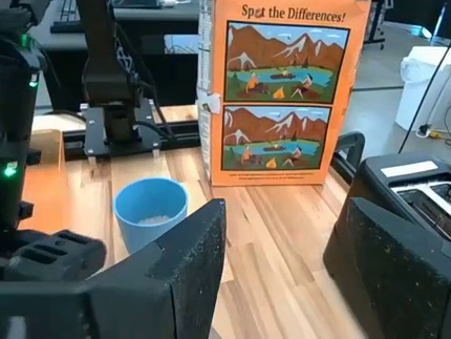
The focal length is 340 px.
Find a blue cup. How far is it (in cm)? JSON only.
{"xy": [152, 211], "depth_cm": 41.6}
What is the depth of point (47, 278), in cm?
19.4
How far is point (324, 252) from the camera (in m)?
0.45
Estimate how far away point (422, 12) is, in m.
4.99
